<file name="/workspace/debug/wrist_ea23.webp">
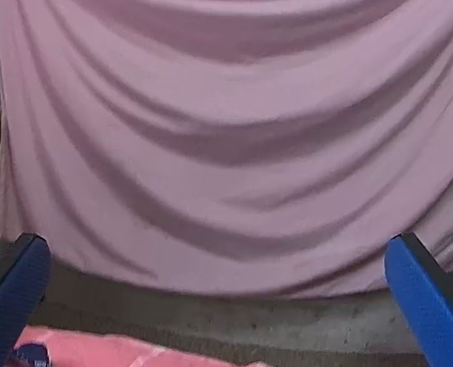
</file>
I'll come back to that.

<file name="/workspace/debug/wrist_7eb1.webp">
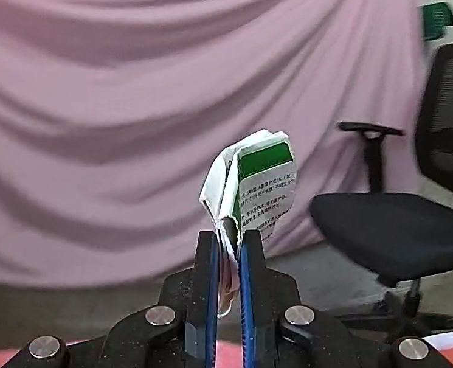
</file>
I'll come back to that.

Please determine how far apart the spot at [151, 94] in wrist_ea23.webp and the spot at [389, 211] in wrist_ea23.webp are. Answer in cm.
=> 69.5 centimeters
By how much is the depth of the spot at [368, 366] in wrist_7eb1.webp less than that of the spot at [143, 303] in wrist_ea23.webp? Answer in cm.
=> 116.6 centimeters
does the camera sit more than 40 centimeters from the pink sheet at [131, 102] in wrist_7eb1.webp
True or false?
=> True
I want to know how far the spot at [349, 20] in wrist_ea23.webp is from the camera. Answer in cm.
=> 89.9 centimeters
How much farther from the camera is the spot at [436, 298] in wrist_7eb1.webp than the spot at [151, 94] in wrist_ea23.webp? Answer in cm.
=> 29.6 centimeters
